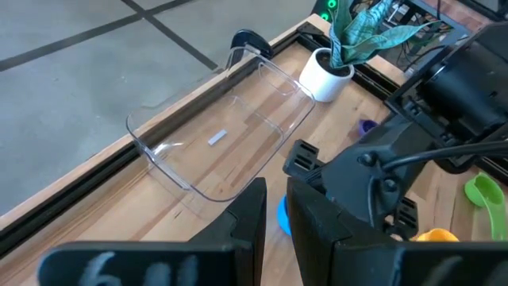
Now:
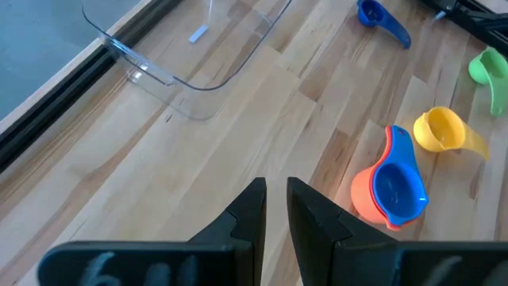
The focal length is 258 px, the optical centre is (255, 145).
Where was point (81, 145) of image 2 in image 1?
[89, 233]
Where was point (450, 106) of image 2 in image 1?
[450, 227]
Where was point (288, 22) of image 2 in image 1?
[297, 133]
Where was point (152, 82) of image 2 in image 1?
[168, 180]
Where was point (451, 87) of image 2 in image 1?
[449, 207]
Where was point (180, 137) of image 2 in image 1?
[185, 235]
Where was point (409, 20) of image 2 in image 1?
hidden
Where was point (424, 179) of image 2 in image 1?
out of view
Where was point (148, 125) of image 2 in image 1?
[156, 219]
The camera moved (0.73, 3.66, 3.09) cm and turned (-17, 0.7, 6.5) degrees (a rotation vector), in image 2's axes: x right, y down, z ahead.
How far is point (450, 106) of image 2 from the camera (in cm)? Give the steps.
In image 1: (450, 227)
Lens distortion: small
Corrected for the turn = (450, 227) rotated by (17, -0.7, -6.5) degrees = (442, 127)
Parallax in y = 127 - 106 = 21 px
Pixels from centre = 127 - 145 = -18 px
Depth = (focal length · move down - pixels from centre · move ahead) / parallax = (258 · 3.66 - (-18) · 3.09) / 21 = (944.28 - (-55.62)) / 21 = 999.9 / 21 = 47.6 cm
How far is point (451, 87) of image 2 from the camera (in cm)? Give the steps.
In image 1: (449, 207)
Lens distortion: small
Corrected for the turn = (449, 207) rotated by (17, -0.7, -6.5) degrees = (443, 108)
Parallax in y = 108 - 87 = 21 px
Pixels from centre = 108 - 145 = -37 px
Depth = (focal length · move down - pixels from centre · move ahead) / parallax = (258 · 3.66 - (-37) · 3.09) / 21 = (944.28 - (-114.33)) / 21 = 1058.61 / 21 = 50.4 cm
